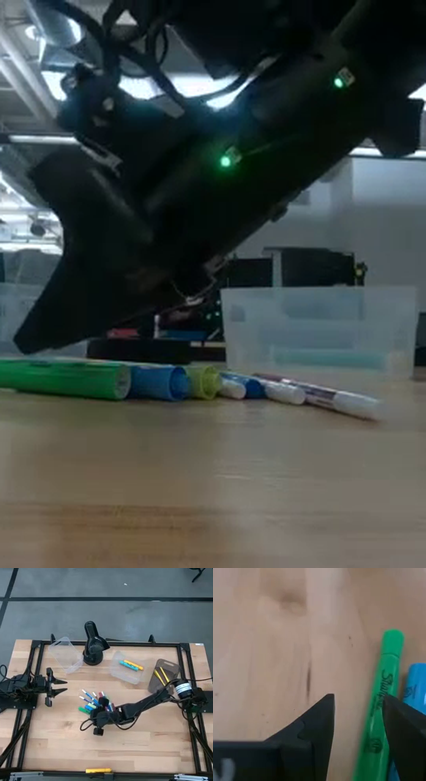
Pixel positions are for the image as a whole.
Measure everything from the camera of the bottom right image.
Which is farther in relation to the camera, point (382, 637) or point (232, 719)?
point (382, 637)

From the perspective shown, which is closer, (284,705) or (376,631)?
(284,705)

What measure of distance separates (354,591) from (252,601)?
100mm

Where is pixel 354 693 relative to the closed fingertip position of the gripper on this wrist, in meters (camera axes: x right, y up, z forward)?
(0.003, 0.005, 0.033)

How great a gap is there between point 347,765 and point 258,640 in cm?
11.8

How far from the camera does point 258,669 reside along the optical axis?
152 mm

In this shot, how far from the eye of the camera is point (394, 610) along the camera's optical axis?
0.182m

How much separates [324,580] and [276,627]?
0.080 metres

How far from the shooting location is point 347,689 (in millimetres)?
142

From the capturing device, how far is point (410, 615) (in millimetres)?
179

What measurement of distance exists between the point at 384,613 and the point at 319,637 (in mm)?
70

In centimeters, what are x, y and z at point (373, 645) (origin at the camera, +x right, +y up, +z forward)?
(4.7, 2.5, 16.1)

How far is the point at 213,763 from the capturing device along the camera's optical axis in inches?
1.48

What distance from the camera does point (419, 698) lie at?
0.122 meters

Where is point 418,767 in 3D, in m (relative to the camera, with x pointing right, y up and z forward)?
(0.035, -0.033, 0.064)

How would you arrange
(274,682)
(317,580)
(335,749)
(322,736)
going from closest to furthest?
(322,736)
(335,749)
(274,682)
(317,580)

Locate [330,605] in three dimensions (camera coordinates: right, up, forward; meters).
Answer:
(0.011, 0.067, 0.185)

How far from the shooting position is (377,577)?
0.208 metres

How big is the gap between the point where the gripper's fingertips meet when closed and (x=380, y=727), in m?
0.018

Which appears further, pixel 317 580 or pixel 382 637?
pixel 317 580

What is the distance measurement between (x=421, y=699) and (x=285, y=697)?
94 millimetres

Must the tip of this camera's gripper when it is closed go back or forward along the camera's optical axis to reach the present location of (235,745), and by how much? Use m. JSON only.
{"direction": "back", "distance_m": 0.070}

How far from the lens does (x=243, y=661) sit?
0.156 meters

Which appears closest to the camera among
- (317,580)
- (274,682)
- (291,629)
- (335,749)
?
(335,749)

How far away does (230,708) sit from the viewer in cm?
13.8

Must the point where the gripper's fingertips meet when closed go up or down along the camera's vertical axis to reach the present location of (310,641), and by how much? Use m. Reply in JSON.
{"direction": "up", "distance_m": 0.046}

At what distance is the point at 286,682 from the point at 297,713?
26 millimetres
